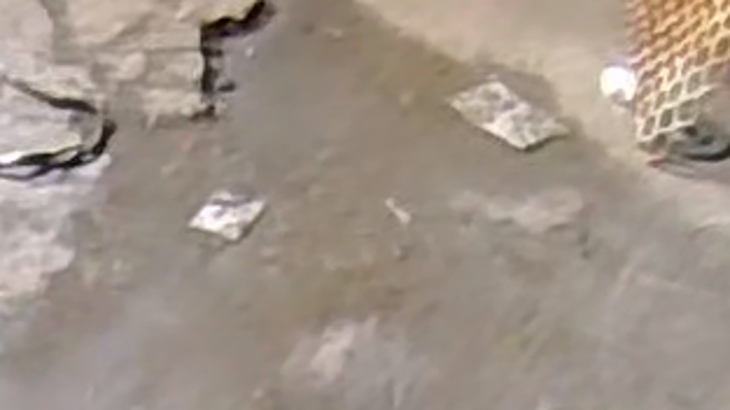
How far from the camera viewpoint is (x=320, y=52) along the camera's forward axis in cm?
182.5

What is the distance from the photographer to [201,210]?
1493mm

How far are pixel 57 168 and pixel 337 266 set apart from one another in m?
0.30

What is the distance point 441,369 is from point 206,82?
0.54 metres

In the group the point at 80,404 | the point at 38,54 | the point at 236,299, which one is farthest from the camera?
the point at 38,54

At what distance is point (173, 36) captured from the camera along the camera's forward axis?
1786 mm

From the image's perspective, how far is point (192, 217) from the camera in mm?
1481

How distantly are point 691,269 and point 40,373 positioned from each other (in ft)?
2.11

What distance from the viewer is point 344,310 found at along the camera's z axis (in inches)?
54.43

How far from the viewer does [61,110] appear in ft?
5.30

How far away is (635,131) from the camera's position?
5.619 feet

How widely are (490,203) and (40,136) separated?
46.4 cm

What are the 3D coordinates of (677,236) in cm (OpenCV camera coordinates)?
(31.9, 3.2, 156.0)

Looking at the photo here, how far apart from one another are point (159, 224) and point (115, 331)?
0.558ft

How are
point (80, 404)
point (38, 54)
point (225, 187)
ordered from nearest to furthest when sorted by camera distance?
1. point (80, 404)
2. point (225, 187)
3. point (38, 54)

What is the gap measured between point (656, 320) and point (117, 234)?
50.9 centimetres

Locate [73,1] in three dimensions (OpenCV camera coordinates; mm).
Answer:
(-345, -241, 1826)

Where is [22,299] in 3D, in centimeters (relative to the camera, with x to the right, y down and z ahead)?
(-30.4, 8.4, 136.8)

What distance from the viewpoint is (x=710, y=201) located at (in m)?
1.64

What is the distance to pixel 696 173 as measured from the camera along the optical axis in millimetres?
1680

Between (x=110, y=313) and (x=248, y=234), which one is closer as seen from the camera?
(x=110, y=313)

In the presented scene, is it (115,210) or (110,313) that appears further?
(115,210)
